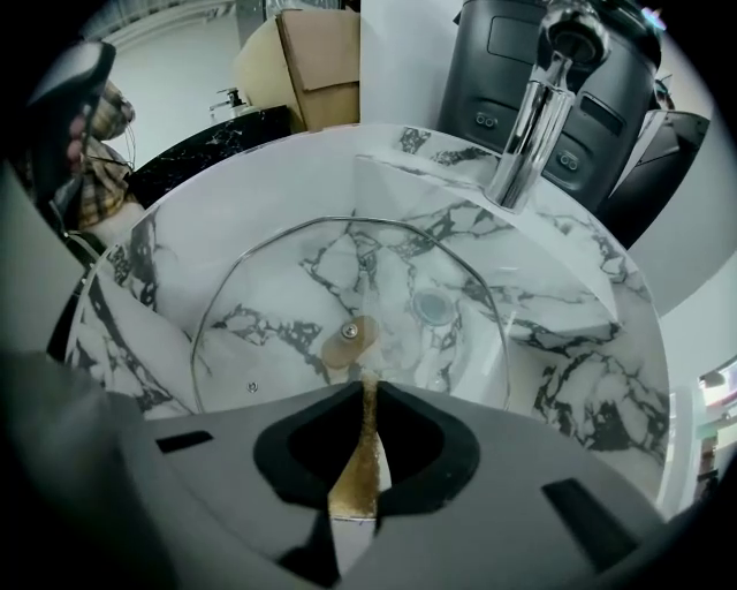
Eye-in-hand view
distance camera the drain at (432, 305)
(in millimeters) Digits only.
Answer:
231
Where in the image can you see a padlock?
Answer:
Not found.
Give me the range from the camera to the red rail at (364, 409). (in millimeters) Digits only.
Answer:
Red rail not found.
